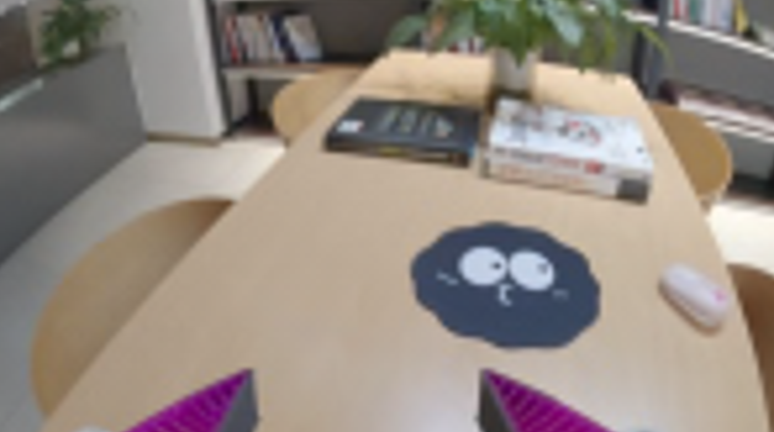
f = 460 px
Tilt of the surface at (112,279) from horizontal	54°
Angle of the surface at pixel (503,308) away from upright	89°
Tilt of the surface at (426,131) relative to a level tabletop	1°
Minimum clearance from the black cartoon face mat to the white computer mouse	7.9 cm
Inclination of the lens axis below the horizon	36°
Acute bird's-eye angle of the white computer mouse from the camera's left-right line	57°
